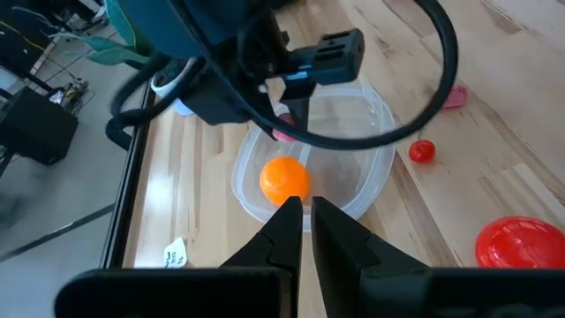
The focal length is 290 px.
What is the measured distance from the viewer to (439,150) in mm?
276

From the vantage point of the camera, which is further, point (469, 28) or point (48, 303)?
point (48, 303)

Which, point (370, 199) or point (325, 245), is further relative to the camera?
point (370, 199)

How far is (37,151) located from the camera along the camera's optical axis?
2.869 m

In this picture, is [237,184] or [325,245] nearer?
[325,245]

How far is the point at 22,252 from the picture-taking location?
2.368 metres

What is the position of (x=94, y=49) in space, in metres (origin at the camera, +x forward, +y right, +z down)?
(0.409, -0.274, -0.163)

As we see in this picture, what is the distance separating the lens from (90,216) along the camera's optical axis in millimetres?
2162

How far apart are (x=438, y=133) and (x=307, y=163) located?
14.2 cm

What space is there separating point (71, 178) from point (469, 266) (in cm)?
324.6

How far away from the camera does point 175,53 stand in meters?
0.171

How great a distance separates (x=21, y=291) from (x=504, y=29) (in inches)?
117.30

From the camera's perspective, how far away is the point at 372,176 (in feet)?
0.965

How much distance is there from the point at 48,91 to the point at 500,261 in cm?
469.8

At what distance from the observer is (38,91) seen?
355.5cm

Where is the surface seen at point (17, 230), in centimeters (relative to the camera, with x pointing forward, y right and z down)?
(260.9, -246.5, 63.7)

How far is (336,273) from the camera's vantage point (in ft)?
0.241
